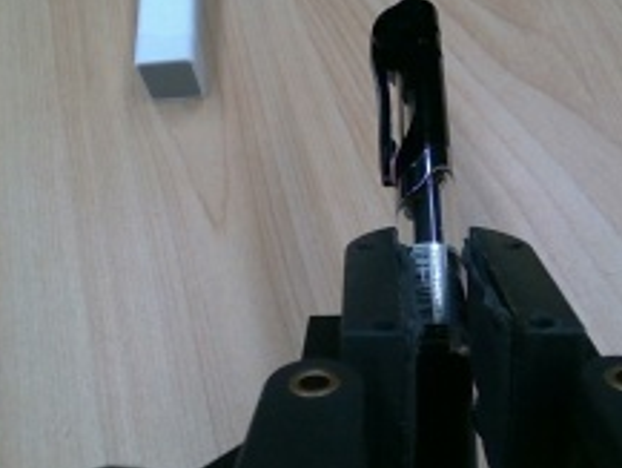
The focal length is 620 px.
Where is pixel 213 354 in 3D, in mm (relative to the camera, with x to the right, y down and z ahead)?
(-26, 33, 176)

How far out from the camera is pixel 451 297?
96mm

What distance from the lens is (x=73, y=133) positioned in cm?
21.7

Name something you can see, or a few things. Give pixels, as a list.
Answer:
- black pen (411, 93)

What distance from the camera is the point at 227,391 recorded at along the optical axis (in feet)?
0.560

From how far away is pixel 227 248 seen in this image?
0.192 m

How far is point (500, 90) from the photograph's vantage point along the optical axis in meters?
0.215

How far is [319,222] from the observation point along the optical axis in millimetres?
194

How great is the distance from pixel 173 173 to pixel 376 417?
146mm

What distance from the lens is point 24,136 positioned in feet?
0.716

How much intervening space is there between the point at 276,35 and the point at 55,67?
0.260ft

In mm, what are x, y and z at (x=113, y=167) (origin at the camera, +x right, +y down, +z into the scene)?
(-63, -21, 209)

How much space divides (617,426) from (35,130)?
0.208 metres

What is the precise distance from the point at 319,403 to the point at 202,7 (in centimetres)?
19.8

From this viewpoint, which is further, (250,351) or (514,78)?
(514,78)

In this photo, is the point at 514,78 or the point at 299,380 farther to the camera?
the point at 514,78

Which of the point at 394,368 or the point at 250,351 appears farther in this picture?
the point at 250,351

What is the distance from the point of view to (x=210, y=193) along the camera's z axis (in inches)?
7.94
